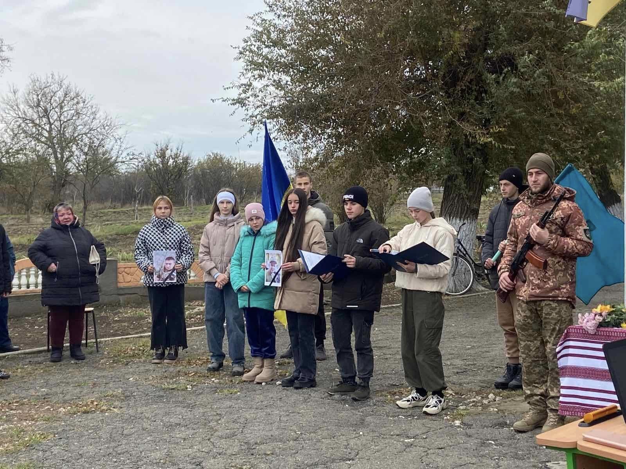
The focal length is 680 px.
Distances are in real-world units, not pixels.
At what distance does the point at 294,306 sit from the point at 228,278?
3.72 ft

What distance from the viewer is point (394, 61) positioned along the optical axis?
41.9 feet

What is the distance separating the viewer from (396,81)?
1268cm

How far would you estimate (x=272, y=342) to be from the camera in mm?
7172

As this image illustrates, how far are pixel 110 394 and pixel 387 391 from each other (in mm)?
2712

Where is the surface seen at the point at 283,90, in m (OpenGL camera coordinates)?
(-0.61, 3.00, -14.20)

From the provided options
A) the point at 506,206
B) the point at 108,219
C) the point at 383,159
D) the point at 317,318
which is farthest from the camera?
the point at 108,219

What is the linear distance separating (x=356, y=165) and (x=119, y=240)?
13059 millimetres

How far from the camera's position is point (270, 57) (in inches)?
569

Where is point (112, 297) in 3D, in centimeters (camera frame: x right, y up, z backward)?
(-386, -122, -1316)

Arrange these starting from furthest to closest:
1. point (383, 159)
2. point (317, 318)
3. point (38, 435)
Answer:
point (383, 159)
point (317, 318)
point (38, 435)

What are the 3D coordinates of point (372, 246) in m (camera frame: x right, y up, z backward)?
(0.54, -0.11, -6.14)

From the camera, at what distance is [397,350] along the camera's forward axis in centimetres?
860

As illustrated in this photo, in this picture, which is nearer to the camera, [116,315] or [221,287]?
[221,287]

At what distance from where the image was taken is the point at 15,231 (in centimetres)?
2641

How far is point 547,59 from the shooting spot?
40.3 feet

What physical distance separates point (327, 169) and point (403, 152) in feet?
5.61

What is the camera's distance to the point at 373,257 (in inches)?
240

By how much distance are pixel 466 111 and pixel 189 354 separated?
23.3 feet

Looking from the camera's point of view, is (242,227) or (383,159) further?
(383,159)

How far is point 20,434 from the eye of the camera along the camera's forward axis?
5457mm

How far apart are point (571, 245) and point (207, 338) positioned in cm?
479
